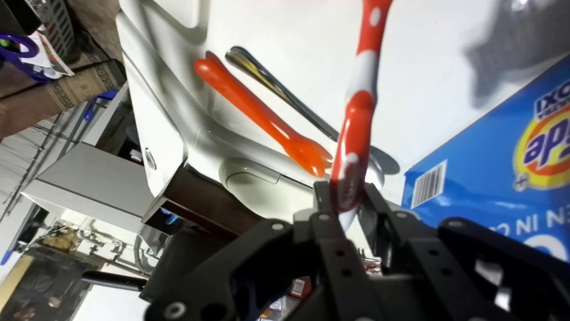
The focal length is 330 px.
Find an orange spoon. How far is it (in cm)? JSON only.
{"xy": [307, 153], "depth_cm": 32.0}
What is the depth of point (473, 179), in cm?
20.1
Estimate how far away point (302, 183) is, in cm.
39.2
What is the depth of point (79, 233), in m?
1.923
